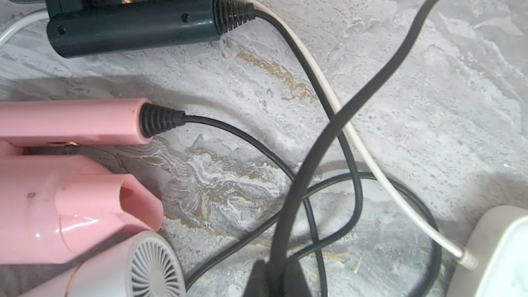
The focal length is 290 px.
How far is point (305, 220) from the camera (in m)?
0.22
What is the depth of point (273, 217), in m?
0.21
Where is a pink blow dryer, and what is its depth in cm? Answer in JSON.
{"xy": [0, 206], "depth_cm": 16.6}
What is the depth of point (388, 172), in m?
0.22
